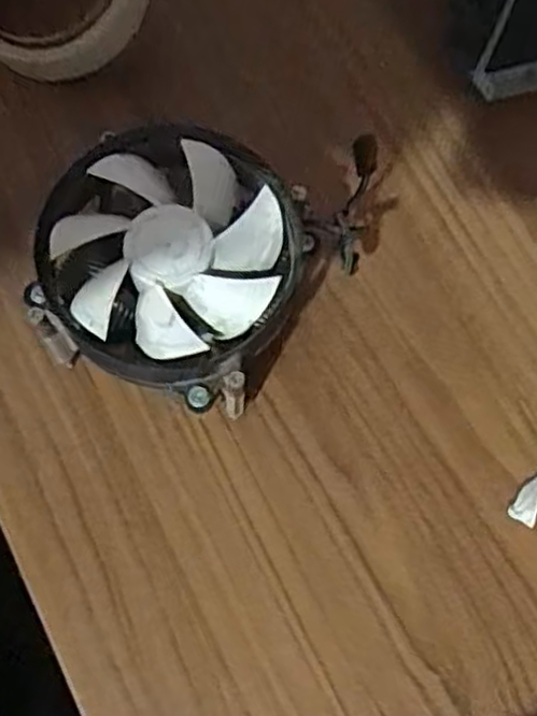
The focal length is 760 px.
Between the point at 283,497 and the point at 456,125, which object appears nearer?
the point at 283,497

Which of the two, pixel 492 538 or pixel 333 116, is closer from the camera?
pixel 492 538

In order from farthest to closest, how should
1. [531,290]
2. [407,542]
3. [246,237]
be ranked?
[531,290] > [407,542] > [246,237]

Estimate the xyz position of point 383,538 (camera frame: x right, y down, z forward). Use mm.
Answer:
(47, 75, 312)

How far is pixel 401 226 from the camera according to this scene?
35.8cm

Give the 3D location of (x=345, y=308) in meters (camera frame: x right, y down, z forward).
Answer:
(0.034, -0.021, 0.345)

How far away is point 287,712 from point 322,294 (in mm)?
178

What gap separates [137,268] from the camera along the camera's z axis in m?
0.275

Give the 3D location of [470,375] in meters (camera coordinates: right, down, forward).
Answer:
(0.087, 0.009, 0.336)

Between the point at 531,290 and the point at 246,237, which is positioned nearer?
the point at 246,237

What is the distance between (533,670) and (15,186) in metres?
0.304

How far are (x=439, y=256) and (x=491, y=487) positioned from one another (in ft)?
0.350

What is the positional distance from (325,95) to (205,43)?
69 mm

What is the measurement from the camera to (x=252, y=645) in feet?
0.969

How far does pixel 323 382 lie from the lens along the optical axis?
33.3cm

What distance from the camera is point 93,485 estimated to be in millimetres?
313

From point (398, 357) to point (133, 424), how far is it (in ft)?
0.390

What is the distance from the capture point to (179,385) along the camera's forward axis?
0.279 m

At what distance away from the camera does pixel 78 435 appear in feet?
1.047

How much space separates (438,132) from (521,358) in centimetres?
11.3

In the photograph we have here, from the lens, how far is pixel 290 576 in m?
0.306

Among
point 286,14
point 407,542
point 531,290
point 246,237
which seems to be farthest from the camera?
point 286,14

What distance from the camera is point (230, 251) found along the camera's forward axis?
280mm
